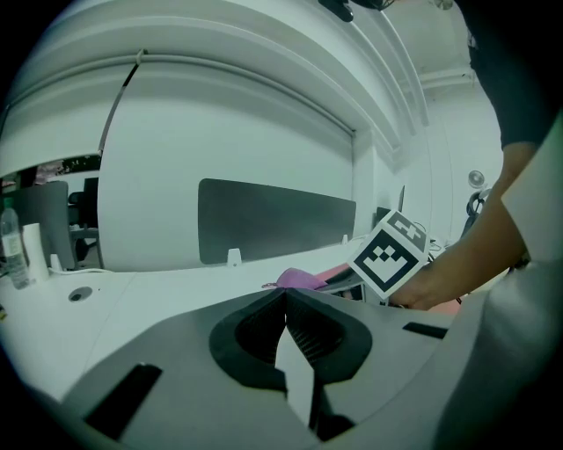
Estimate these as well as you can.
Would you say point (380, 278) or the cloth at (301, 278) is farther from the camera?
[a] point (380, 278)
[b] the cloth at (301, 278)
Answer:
[b]
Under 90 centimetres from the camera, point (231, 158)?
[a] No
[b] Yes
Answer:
[b]
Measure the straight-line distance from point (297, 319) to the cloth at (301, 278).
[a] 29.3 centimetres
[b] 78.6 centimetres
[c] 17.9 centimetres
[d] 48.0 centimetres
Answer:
[c]
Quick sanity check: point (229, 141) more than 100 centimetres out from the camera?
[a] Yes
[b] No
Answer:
[b]
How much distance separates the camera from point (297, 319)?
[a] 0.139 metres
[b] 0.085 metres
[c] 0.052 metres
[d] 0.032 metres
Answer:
[b]
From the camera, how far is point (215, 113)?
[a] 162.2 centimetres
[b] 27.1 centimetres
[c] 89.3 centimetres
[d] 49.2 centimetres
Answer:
[d]
